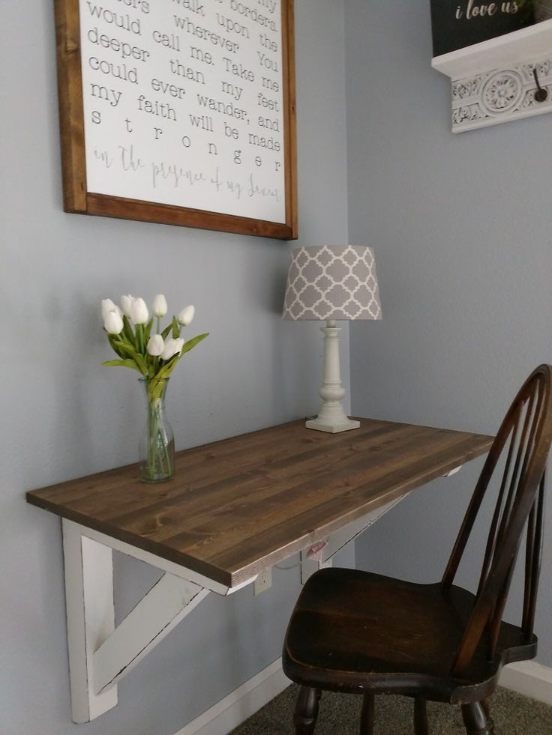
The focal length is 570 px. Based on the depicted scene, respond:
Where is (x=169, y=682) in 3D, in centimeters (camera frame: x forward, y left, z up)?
(135, 25, -75)

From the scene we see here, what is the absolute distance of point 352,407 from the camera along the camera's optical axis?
1944 mm

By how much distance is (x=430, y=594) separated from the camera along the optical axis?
114 centimetres

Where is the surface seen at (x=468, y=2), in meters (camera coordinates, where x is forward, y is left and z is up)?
(1.49, -0.50, 0.95)

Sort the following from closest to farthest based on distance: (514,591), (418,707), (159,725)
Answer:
(418,707) → (159,725) → (514,591)

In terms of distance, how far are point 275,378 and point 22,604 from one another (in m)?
0.85

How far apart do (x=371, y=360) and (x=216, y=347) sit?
63cm

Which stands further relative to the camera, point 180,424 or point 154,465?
point 180,424

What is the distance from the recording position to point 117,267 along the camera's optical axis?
1226 mm

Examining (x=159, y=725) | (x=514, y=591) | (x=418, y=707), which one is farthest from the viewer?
(x=514, y=591)

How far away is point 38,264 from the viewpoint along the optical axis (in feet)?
3.58

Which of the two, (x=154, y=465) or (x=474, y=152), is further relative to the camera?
(x=474, y=152)

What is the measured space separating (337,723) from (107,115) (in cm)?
158

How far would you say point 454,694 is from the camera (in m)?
0.84

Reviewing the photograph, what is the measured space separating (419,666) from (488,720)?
0.63 feet

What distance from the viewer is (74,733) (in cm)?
116

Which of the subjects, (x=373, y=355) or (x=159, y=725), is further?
(x=373, y=355)

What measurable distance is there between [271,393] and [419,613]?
0.74 meters

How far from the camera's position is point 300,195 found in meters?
1.71

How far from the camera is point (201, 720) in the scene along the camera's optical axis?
1424mm

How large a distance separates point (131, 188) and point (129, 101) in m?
0.18

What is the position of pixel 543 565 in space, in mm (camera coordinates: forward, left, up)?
(1577, -742, -549)
